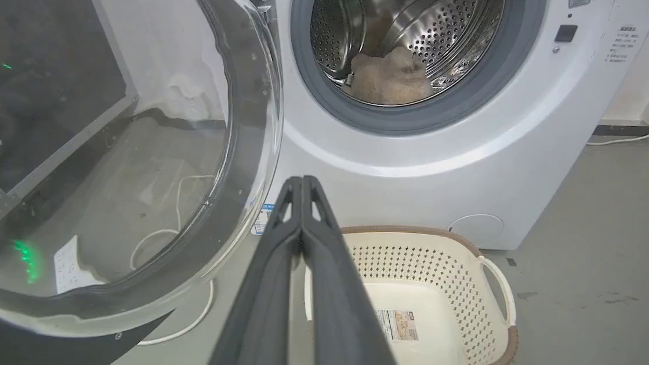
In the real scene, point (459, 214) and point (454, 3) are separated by 482 millimetres, point to point.
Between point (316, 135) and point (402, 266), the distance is 326 millimetres.
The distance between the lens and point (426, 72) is 565 millimetres.
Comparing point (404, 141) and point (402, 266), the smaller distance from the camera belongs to point (404, 141).
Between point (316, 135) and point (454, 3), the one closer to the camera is point (316, 135).
